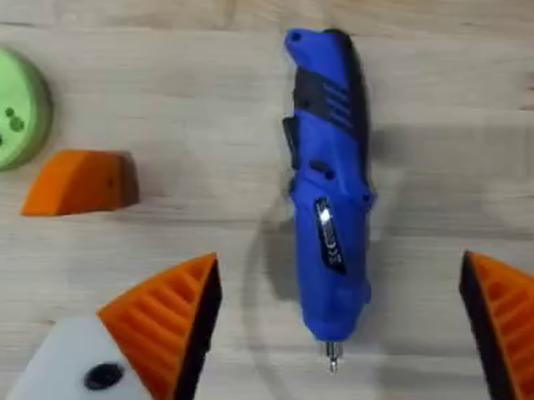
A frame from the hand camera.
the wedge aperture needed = 4.0 centimeters
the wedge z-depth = 29.5 centimeters
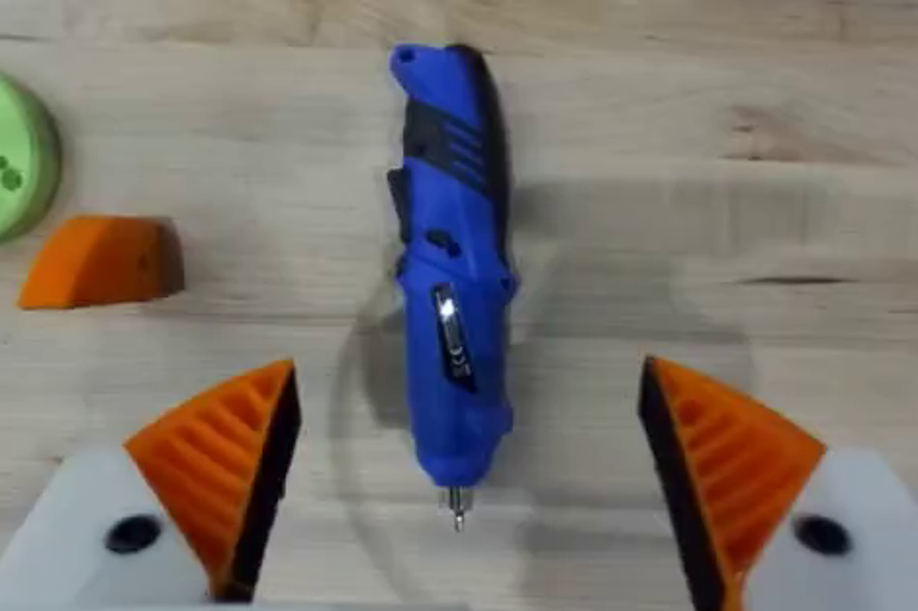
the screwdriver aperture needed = 5.4 centimeters
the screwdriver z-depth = 31.8 centimeters
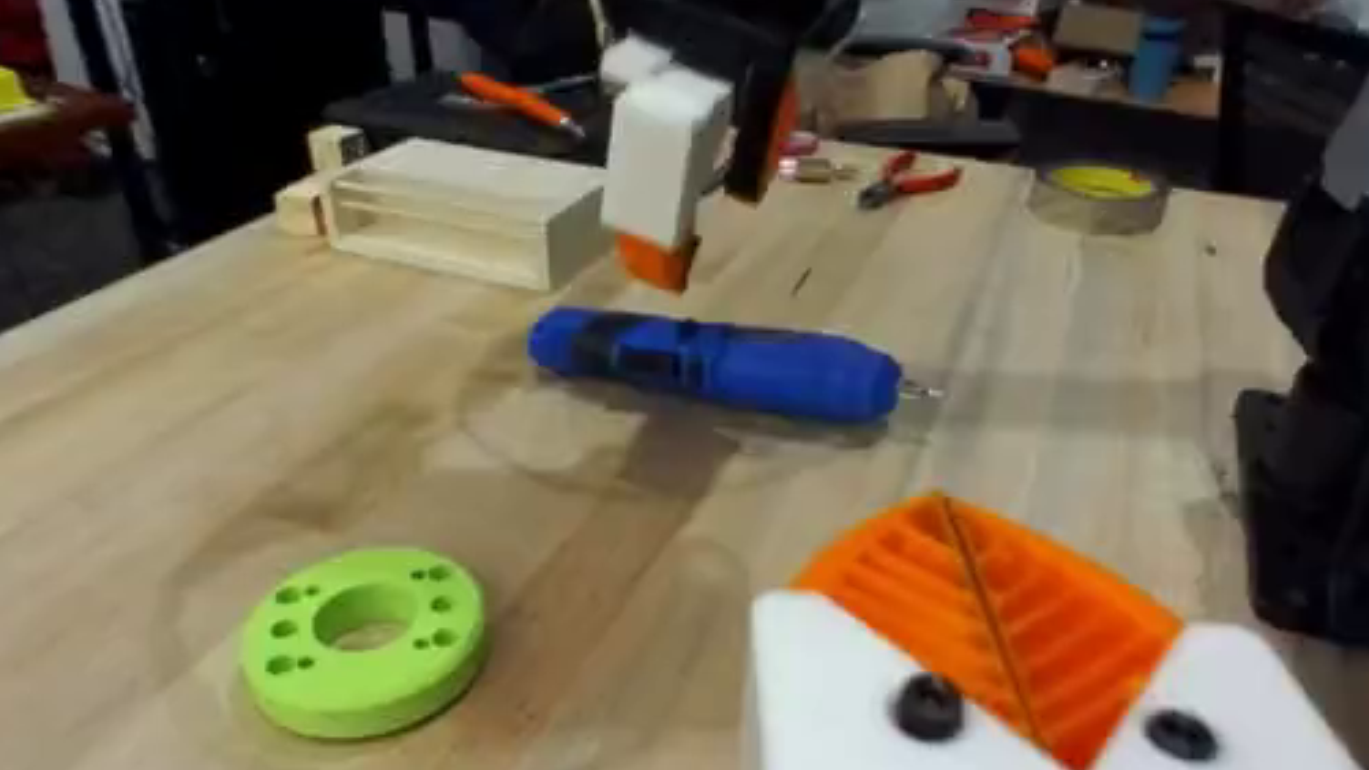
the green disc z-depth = 38.9 centimeters
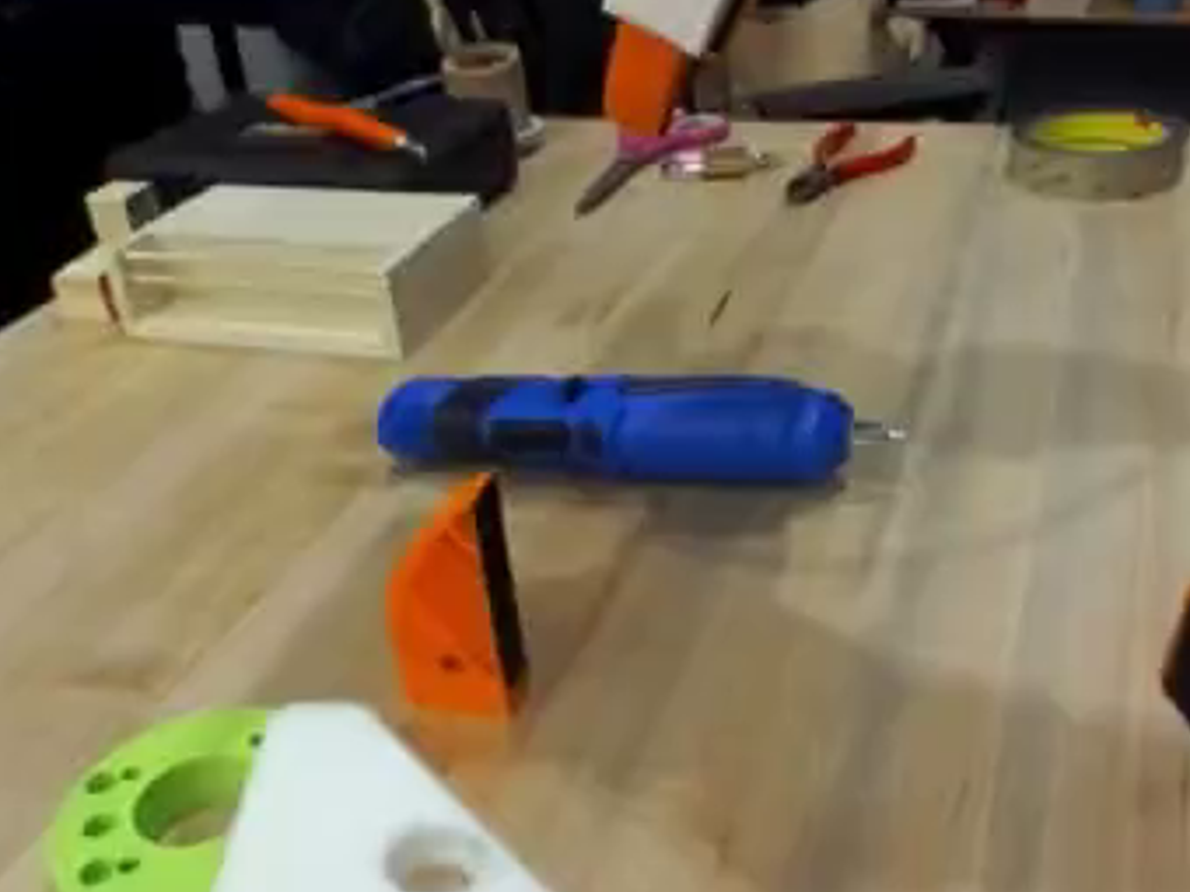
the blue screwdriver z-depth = 52.6 centimeters
